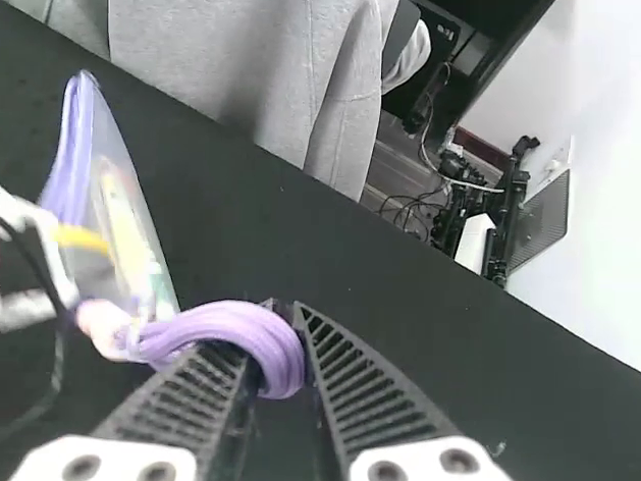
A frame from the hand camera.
The point at x=443, y=344 closer than the point at x=416, y=155?
(A) No (B) Yes
B
Which object has the greater depth, the point at x=366, y=460 or the point at x=304, y=15?
(A) the point at x=304, y=15 (B) the point at x=366, y=460
A
Depth to the point at x=33, y=442, please.
(A) 26.3in (B) 12.4in (C) 55.7in (D) 5.9in
B
What's the depth to the point at x=110, y=61?
(A) 21.3in (B) 33.3in
A
